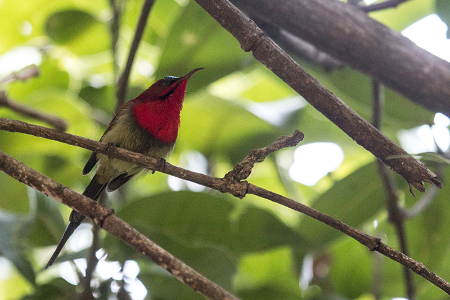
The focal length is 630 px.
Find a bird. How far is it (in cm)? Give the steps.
Position in the image: (138, 137)
Edges: (46, 267), (200, 67)
Apparent size = sqrt((200 - 46)^2 + (267 - 67)^2) = 252 px
True size ≈ 12.0 cm
Distance from the camera = focal length * true size / apparent size = 630 * 12.0 / 252 = 30.0 cm
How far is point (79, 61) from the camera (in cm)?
36.2
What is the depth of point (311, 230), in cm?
29.4
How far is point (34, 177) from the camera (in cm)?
20.7
